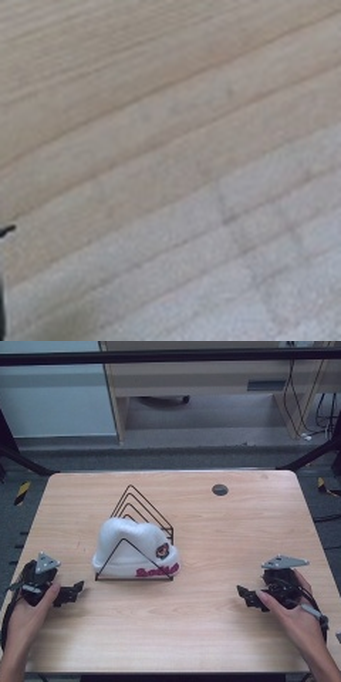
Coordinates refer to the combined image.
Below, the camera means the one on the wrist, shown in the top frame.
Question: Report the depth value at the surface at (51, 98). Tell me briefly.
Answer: The distance between the lens and the surface at (51, 98) is 0.140 m.

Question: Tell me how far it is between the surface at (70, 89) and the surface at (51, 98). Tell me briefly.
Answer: Going straight from the surface at (70, 89) to the surface at (51, 98) covers 0.004 m.

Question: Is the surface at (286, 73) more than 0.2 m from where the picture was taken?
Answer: Nope

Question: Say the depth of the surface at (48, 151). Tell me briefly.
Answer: From the viewpoint of this photo, the surface at (48, 151) is 0.135 m away.

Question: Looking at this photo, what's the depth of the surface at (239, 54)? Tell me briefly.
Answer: The distance between the lens and the surface at (239, 54) is 0.139 m.

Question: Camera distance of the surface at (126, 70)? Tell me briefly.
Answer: The depth of the surface at (126, 70) is 0.141 m.

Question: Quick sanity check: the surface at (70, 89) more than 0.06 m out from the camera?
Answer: Yep

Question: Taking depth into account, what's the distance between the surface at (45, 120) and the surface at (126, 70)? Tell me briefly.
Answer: The Euclidean distance from the surface at (45, 120) to the surface at (126, 70) measures 0.019 m.

